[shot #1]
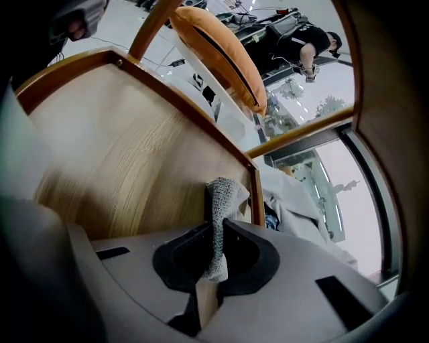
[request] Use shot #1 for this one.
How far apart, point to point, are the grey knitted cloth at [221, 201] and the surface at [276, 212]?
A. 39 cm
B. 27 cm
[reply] B.
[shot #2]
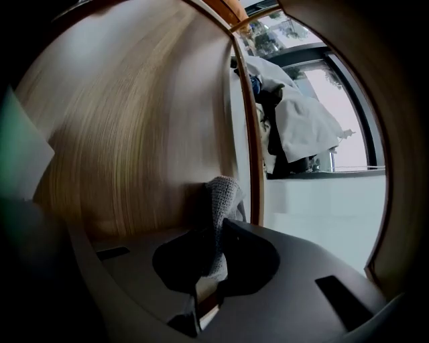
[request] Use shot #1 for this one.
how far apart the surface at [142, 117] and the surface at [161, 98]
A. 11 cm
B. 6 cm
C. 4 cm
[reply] C.
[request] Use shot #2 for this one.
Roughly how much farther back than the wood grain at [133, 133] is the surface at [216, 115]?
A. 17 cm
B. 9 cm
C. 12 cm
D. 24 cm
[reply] B.
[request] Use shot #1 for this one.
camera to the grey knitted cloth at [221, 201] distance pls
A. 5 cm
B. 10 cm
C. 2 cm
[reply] B.
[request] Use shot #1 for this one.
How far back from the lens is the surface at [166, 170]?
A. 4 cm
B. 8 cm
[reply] B.
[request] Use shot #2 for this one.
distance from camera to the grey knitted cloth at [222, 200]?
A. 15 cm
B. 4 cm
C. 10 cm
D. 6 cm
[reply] C.
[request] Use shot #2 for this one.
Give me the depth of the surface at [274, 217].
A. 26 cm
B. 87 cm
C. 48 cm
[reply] A.
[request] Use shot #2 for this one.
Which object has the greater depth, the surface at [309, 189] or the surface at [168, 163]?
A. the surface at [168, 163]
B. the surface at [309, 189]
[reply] B.
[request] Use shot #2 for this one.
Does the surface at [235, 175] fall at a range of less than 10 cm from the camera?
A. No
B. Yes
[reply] A.
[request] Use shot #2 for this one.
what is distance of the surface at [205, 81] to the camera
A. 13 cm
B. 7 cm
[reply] A.
